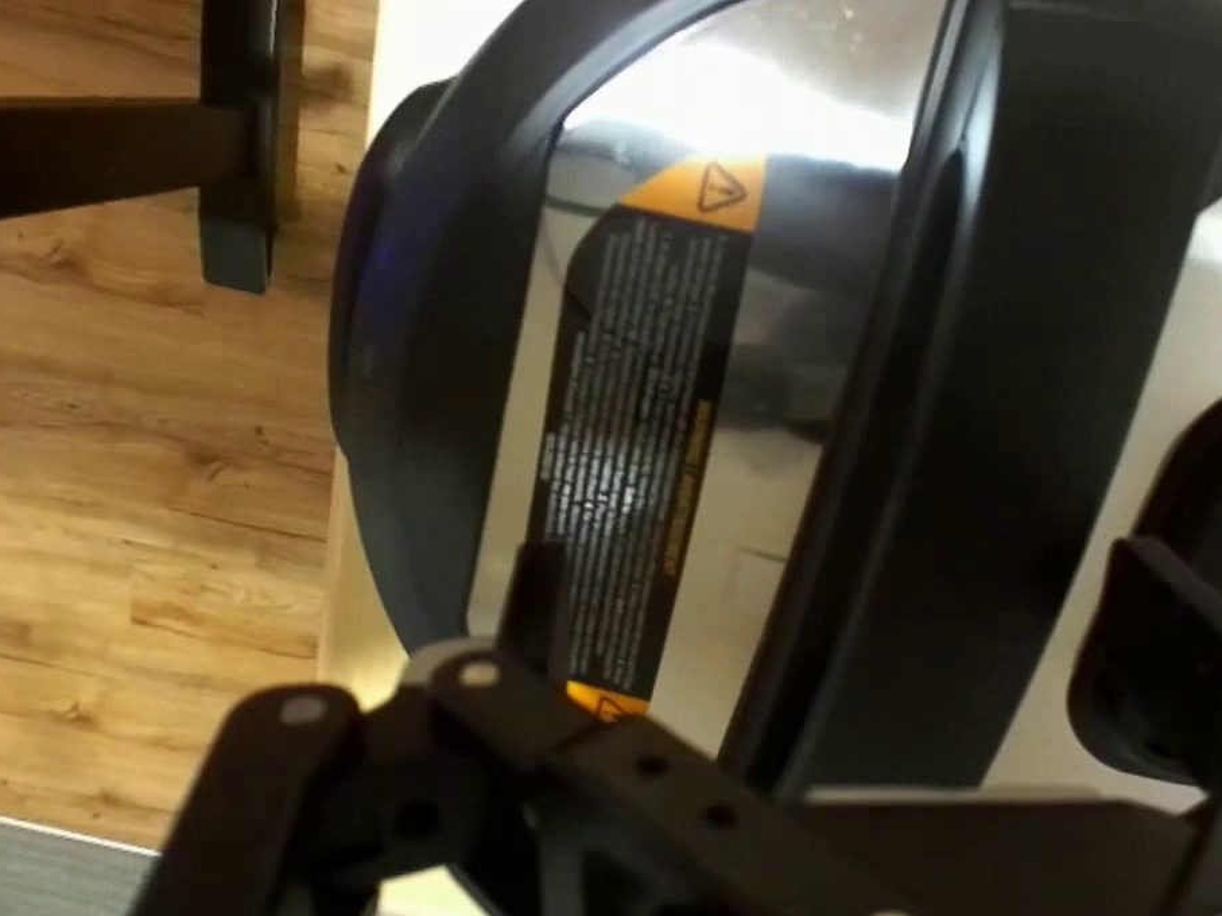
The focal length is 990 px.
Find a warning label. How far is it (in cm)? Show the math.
Location: (662, 253)
Endpoints: (547, 410), (709, 444)
Size in pixels = sqrt((709 - 547)^2 + (444 - 410)^2) = 166 px
True size: about 3.5 cm
Depth = focal length * true size / size in pixels = 990 * 3.5 / 166 = 20.9 cm
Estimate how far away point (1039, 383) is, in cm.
17.4
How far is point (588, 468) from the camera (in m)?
0.21
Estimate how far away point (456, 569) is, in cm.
22.9
